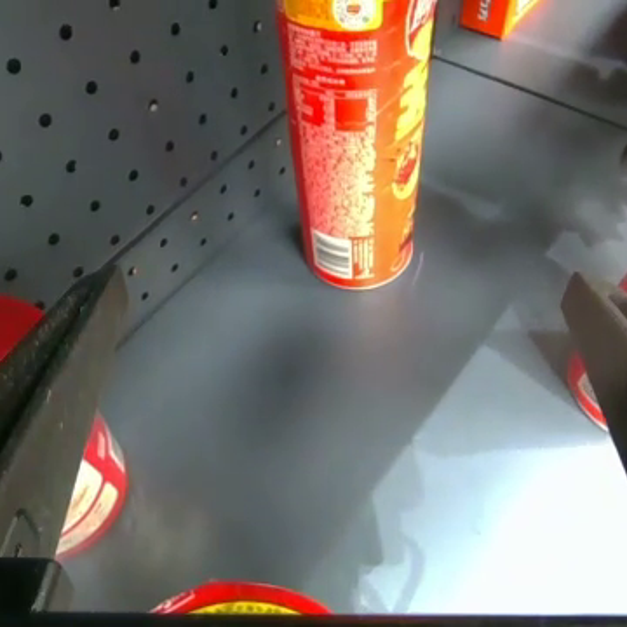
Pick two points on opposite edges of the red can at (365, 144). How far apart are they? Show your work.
Real size ~ 6.1 cm
Edge pixels: (291, 144), (420, 144)
Size in the image = 420 - 291 = 129 px
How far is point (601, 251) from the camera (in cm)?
33.3
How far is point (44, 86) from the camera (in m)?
0.227
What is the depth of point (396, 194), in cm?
28.5
